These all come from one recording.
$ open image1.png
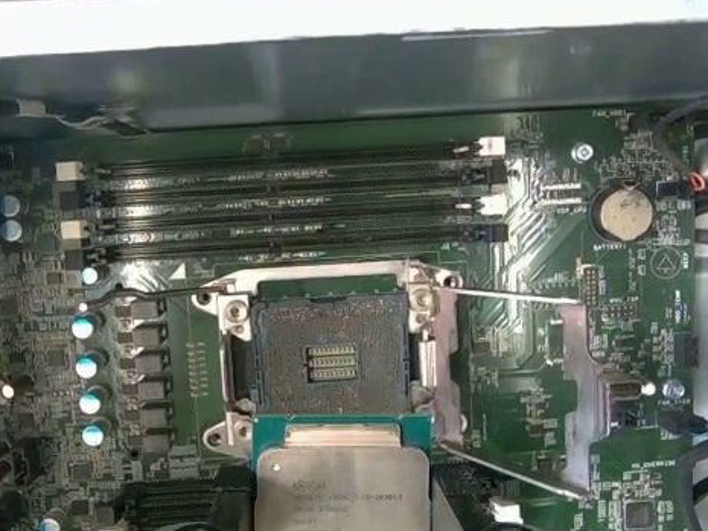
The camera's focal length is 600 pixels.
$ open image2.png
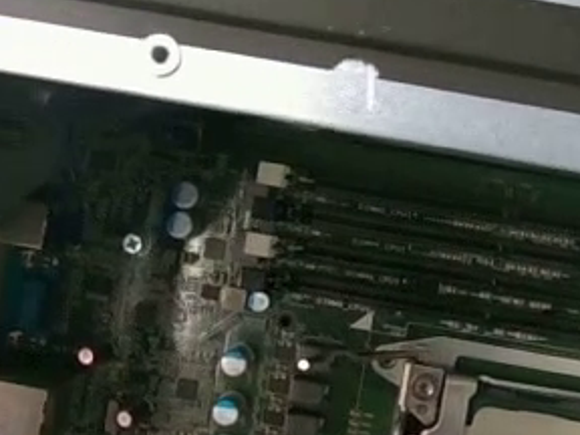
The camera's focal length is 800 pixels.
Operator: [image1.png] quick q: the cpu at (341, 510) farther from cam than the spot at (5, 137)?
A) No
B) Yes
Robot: A
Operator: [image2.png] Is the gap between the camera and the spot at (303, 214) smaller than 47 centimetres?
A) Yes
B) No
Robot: A
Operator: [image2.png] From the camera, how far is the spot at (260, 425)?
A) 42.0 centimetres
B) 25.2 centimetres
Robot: B
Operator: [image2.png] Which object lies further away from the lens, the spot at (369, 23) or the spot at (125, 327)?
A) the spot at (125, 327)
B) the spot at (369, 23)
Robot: A
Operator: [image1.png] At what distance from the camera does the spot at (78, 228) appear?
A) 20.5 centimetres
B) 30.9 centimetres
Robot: A
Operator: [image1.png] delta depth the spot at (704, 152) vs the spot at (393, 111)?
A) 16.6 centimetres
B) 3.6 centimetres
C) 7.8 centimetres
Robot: B
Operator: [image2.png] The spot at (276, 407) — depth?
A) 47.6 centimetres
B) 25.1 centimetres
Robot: B
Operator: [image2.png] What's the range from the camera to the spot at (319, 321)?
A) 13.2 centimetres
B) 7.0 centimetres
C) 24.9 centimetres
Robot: C
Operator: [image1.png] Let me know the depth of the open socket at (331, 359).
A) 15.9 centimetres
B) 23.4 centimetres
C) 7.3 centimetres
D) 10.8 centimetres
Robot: B
